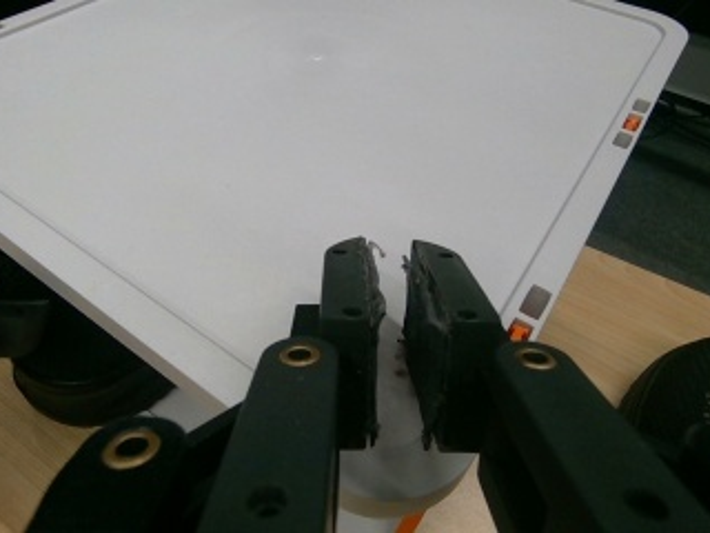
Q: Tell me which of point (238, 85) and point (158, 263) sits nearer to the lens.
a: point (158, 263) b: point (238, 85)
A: a
